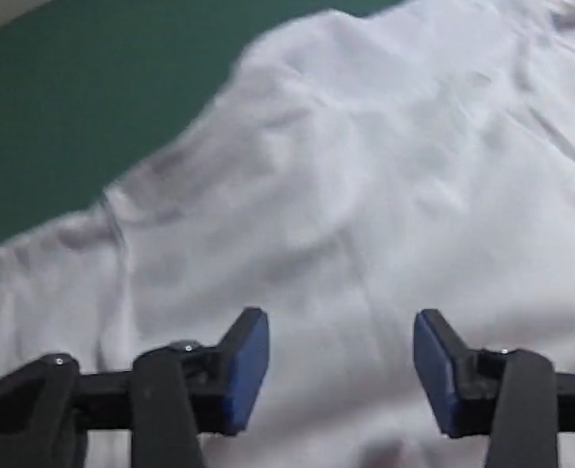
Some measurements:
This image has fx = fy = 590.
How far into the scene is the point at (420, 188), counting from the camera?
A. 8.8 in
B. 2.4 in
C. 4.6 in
A
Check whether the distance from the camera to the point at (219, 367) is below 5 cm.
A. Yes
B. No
B
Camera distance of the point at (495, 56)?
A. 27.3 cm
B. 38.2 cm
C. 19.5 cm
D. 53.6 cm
A
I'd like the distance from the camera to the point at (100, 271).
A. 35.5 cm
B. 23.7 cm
B
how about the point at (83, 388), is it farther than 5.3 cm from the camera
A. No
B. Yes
B
